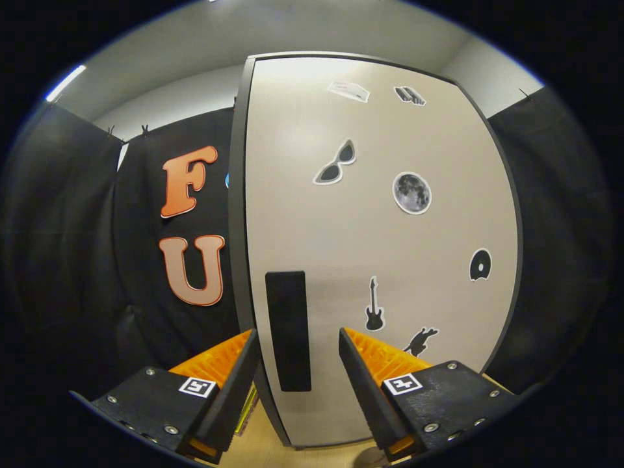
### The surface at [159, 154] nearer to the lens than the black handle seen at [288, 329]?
Nope

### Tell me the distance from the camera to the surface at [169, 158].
0.725 meters

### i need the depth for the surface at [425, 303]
0.171 meters

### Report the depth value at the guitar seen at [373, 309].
0.170 meters

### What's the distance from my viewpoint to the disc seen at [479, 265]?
0.173 meters

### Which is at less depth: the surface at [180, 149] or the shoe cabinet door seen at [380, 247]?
The shoe cabinet door seen at [380, 247]

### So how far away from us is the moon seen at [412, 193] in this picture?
0.177 meters

